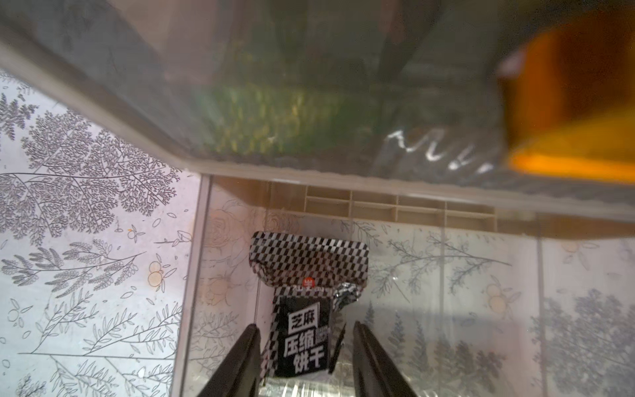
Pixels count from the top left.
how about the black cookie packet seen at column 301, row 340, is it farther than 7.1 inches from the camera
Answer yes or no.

No.

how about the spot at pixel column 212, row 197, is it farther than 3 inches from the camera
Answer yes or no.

Yes.

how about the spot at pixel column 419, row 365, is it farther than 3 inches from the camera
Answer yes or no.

Yes.

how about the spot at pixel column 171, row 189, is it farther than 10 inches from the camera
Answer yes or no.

No.

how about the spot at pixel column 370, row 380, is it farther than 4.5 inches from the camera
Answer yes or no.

No.

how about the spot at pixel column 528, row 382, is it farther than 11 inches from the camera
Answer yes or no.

No.

